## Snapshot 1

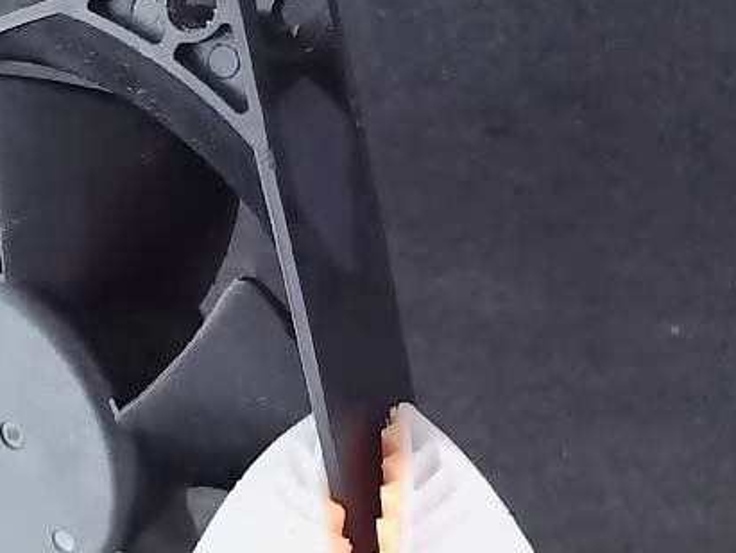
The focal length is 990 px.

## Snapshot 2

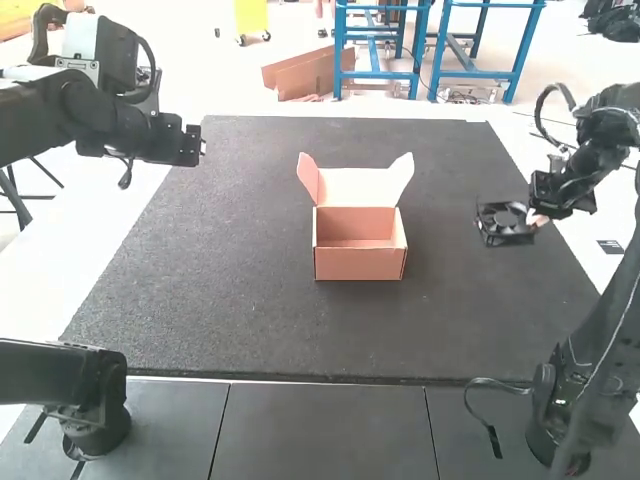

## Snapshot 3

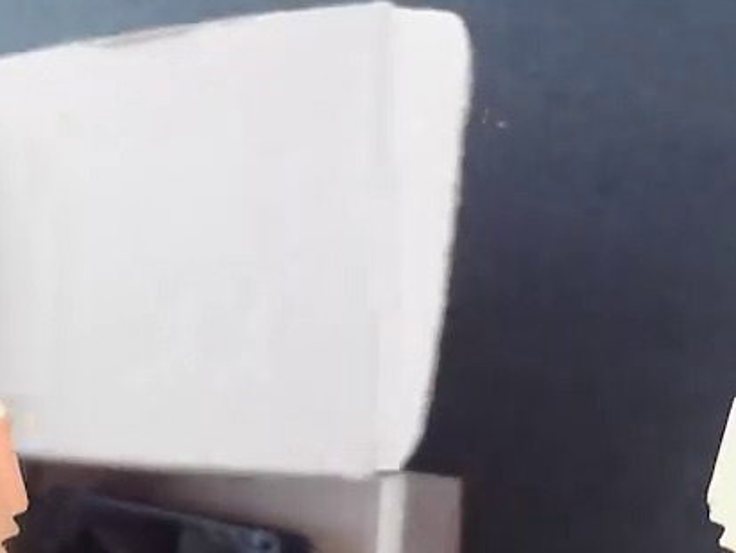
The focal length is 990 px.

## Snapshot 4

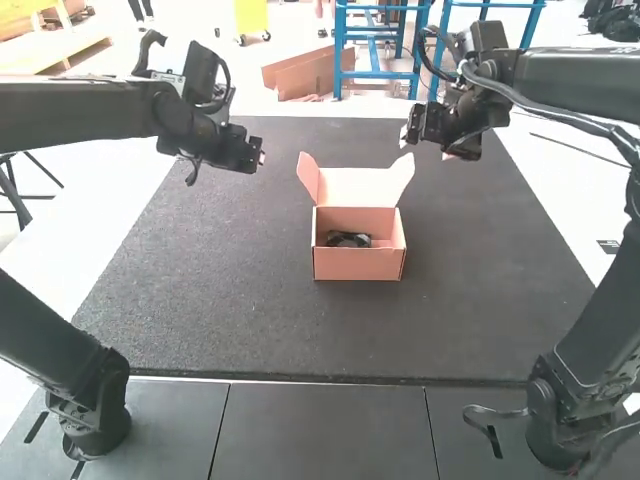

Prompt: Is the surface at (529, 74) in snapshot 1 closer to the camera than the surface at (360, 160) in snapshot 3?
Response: Yes.

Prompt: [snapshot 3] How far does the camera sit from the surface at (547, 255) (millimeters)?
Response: About 341 mm.

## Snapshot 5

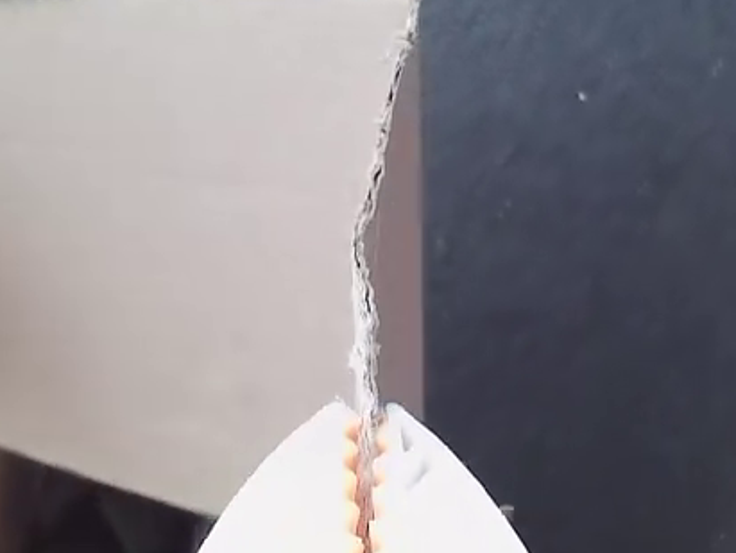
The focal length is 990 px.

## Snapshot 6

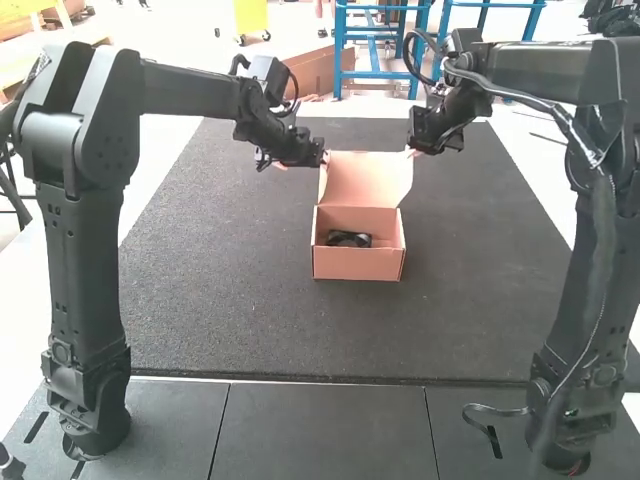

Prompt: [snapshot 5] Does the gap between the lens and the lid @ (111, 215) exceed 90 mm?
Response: Yes.

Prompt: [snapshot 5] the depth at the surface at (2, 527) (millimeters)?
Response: About 316 mm.

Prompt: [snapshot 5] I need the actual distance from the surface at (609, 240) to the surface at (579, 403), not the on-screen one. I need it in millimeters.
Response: About 50 mm.

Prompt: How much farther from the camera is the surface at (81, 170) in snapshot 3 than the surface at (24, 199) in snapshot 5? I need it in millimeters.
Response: 66 mm.

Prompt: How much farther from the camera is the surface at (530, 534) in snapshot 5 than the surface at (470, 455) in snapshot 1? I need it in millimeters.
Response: 74 mm.

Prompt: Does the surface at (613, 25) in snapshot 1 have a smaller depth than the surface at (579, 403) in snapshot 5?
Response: Yes.

